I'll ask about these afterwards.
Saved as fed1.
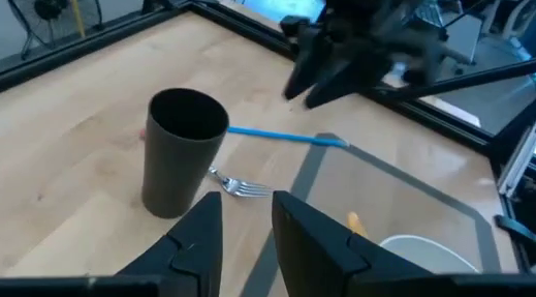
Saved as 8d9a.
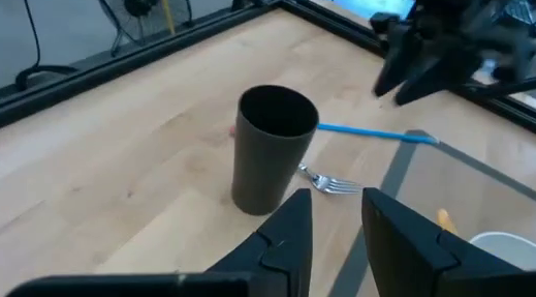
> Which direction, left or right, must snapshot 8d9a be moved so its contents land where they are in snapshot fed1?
Left.
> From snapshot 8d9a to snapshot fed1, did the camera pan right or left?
Right.
